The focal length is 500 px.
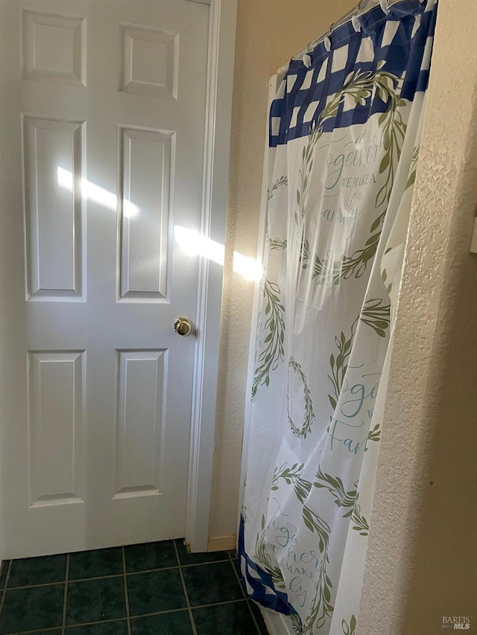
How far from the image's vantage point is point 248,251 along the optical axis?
178 centimetres

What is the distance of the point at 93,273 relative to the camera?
67.1 inches

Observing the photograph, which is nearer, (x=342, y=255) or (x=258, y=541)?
(x=342, y=255)

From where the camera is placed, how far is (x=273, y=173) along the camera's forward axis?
1616 mm

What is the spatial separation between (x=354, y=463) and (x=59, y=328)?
1115mm

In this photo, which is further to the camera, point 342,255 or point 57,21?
point 57,21

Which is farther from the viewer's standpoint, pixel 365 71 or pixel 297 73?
pixel 297 73

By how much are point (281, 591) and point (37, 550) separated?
0.94 meters

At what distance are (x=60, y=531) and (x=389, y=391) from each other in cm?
157

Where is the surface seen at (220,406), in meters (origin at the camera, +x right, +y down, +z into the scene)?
(-0.07, 0.33, 1.87)

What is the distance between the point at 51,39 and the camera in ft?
5.03

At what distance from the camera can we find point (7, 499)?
178cm

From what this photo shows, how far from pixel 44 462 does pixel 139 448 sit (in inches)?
13.3

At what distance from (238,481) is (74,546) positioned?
663 millimetres

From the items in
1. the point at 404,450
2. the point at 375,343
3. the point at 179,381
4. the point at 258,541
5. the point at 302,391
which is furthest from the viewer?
the point at 179,381

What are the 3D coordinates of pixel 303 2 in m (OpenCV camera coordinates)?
(0.22, -1.04, 1.65)

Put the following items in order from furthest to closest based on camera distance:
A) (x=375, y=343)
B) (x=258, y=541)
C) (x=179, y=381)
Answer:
(x=179, y=381) > (x=258, y=541) > (x=375, y=343)

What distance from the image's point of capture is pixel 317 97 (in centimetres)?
132

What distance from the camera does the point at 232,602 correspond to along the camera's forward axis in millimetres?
1713

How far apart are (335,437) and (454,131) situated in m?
0.70

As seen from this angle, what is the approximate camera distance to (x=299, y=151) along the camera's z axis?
140 centimetres

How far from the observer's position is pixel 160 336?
1.82m

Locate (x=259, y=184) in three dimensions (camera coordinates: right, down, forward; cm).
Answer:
(7, -47, 174)
